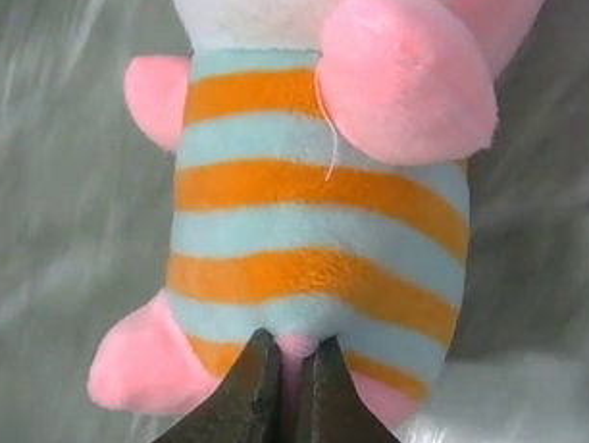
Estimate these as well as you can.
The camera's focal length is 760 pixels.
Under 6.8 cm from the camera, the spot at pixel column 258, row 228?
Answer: No
